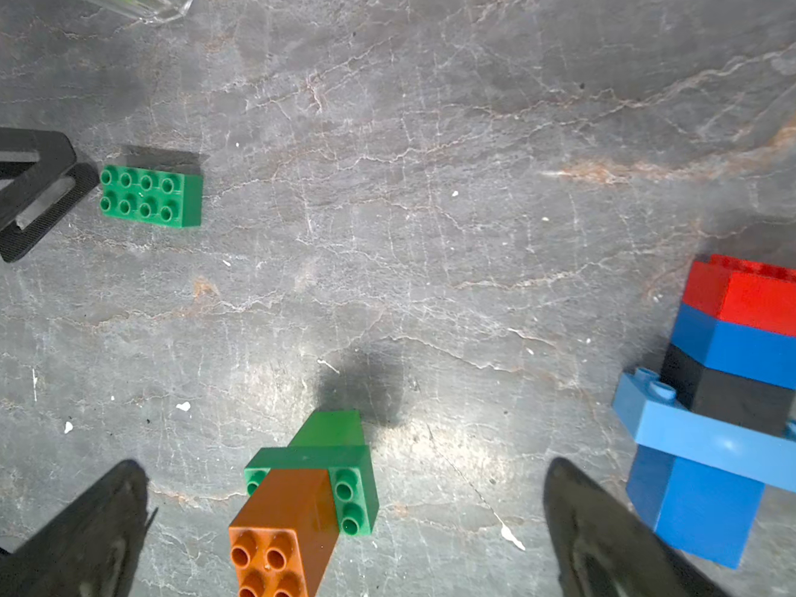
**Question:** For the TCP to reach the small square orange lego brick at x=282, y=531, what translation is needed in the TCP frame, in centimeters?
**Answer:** Left by 2.6 centimeters / down by 7.6 centimeters / forward by 3.3 centimeters.

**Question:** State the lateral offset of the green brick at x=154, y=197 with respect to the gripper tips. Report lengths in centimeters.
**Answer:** Left by 12.4 centimeters.

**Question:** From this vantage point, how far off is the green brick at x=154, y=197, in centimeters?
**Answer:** Roughly 25.9 centimeters.

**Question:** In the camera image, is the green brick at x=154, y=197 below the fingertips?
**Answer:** No.

